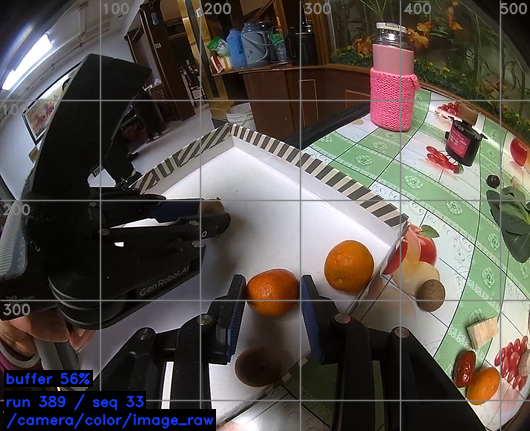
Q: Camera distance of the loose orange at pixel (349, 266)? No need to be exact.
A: 114mm
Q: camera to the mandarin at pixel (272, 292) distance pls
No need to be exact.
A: 105mm
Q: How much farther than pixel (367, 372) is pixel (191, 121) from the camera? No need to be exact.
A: 2690mm
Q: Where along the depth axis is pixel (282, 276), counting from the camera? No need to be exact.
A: 112mm
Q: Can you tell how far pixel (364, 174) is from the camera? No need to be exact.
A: 208mm
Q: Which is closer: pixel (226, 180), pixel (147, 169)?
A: Pixel (226, 180)
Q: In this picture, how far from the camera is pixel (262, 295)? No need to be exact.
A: 106mm
